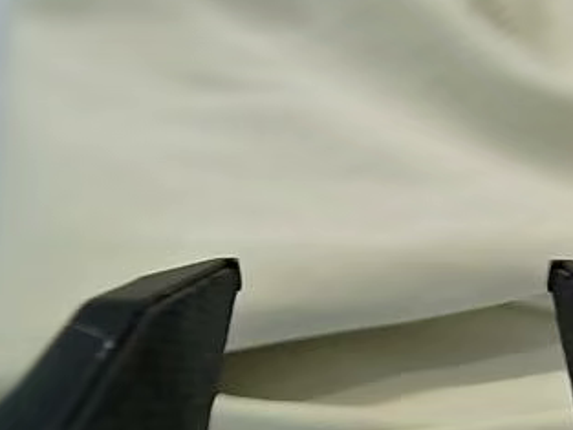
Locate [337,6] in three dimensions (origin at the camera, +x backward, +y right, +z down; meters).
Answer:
(-0.219, 0.020, -0.081)

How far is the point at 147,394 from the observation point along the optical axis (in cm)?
7.2

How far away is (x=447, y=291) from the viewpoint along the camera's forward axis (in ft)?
0.45

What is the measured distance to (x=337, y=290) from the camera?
137 millimetres

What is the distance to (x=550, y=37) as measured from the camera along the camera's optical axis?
19.9cm

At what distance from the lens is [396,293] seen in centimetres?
13.8

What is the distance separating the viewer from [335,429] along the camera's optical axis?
0.13 metres

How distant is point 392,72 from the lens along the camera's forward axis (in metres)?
0.20

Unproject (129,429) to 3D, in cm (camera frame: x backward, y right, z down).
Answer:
(-6.8, -1.8, 2.5)

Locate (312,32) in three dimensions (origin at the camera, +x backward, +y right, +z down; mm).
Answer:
(-216, 10, -69)

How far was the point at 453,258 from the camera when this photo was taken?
139 millimetres

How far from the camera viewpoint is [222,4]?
9.14 inches
